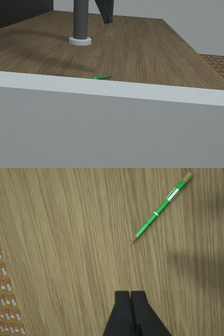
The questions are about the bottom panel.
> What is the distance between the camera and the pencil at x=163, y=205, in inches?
Approximately 7.8 in
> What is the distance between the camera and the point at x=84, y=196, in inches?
Approximately 9.5 in
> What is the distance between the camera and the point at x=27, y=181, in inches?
Approximately 10.7 in
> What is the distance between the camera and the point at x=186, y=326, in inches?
Approximately 9.1 in
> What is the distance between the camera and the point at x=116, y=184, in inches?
Approximately 8.7 in
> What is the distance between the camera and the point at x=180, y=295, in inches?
Approximately 8.8 in
